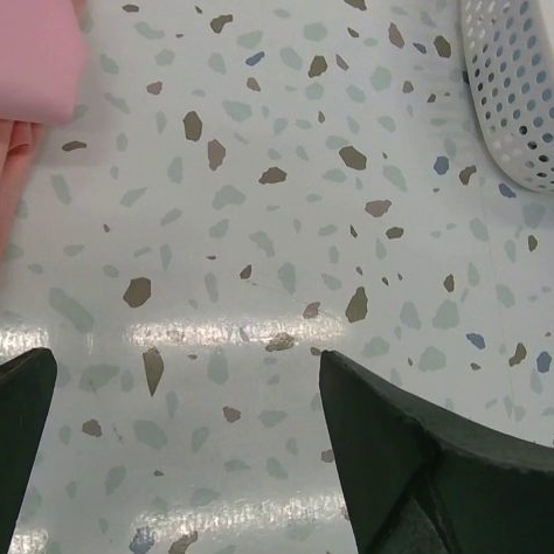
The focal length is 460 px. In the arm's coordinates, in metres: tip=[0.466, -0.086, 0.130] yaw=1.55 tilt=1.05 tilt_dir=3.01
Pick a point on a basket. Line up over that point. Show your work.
Basket: at (519, 59)
Going straight down, the gripper lands at: (155, 367)
Error right in the image ≈ 0.213 m
Error up in the image ≈ 0.186 m
Image right, in the arm's axes = (cos(yaw), sin(yaw)) = (cos(1.55), sin(1.55)) = (0.021, 1.000)
Image up, in the arm's axes = (-sin(yaw), cos(yaw)) = (-1.000, 0.021)
Move = error right × image right + error up × image up = 0.213 × (0.021, 1.000) + 0.186 × (-1.000, 0.021) = (-0.182, 0.217) m
Goal = tip + move = (0.466, -0.086) + (-0.182, 0.217) = (0.284, 0.131) m
Length of the move = √((-0.182)² + 0.217²) = 0.283 m
Already lined up (within 0.02 m)? 0.283 ≥ 0.02, so no
